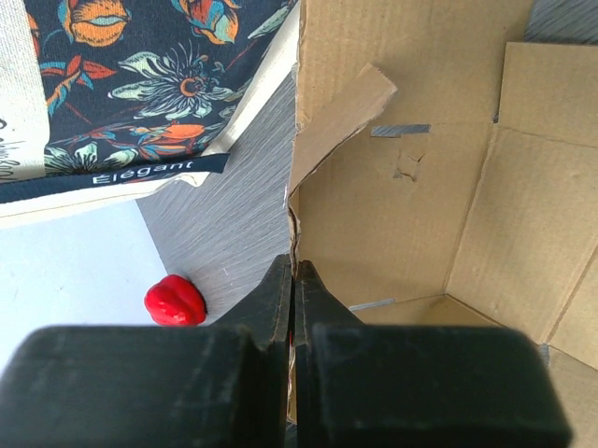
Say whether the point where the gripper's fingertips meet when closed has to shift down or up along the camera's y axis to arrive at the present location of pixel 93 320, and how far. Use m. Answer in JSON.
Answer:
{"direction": "down", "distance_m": 0.151}

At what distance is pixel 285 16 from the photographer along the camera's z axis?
8.40 inches

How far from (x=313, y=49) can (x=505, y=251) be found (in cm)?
14.7

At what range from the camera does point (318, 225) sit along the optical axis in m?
0.172

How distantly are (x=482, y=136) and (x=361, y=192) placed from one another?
7.0cm

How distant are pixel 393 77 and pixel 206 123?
170 mm

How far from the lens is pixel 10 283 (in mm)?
585

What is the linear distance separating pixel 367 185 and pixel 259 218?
203 mm

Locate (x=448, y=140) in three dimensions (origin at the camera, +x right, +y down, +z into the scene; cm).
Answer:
(7.3, -4.1, 18.0)

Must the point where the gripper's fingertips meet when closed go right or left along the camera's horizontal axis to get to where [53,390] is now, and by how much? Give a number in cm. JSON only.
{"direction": "left", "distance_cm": 1.8}

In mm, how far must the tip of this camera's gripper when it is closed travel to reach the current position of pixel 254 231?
236

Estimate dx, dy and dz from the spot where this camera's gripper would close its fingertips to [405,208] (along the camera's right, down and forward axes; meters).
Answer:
(0.058, -0.026, 0.044)

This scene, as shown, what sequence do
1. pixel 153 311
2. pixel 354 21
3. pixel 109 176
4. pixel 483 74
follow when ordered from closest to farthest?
pixel 354 21 < pixel 483 74 < pixel 109 176 < pixel 153 311

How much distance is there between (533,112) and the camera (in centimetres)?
16.5

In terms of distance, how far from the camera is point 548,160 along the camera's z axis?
0.167 m

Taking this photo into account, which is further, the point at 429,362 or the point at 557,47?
the point at 557,47

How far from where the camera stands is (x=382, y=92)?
0.424 feet

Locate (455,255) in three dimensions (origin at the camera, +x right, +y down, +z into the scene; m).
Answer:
(0.094, 0.019, 0.220)

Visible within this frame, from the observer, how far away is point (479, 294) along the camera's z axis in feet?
0.703

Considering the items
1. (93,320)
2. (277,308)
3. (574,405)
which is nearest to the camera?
(277,308)

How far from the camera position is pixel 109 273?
2.175ft

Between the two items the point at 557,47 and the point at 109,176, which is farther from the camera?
the point at 109,176

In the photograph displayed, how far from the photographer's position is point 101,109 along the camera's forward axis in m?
0.201

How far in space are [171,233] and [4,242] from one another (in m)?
0.283

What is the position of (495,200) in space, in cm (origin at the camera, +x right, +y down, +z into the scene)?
(10.4, -1.2, 19.3)

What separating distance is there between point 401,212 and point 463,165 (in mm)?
41
